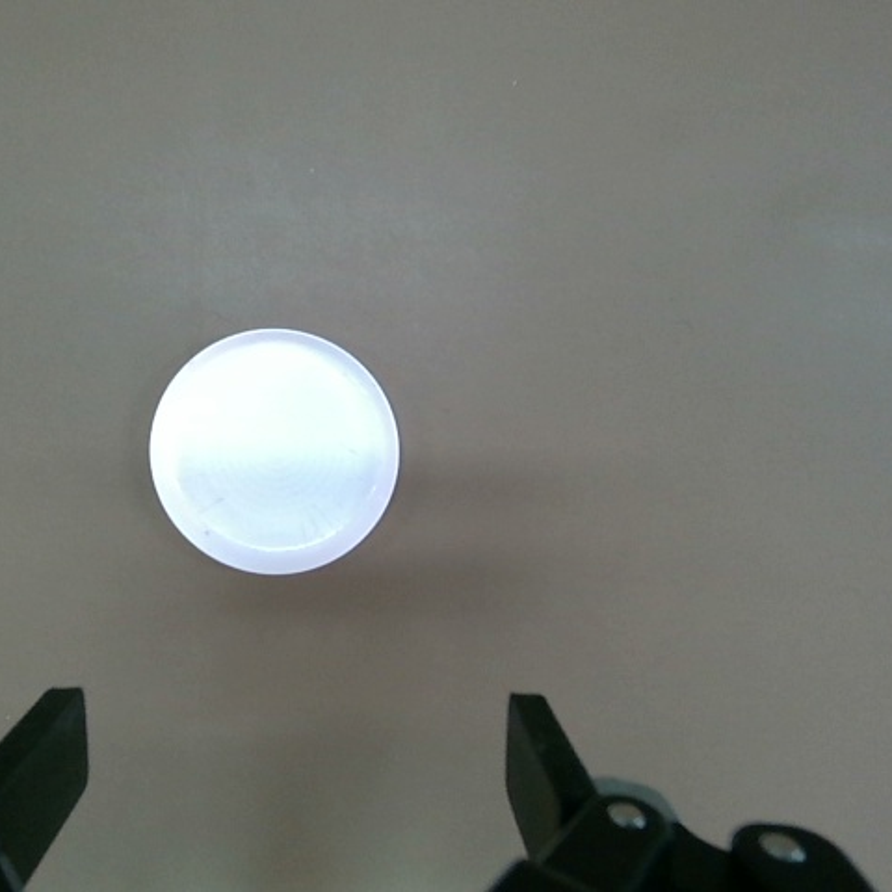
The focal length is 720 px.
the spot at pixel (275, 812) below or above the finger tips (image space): below
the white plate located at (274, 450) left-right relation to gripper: left
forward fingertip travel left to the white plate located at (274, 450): 393 mm
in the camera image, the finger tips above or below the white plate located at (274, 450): below
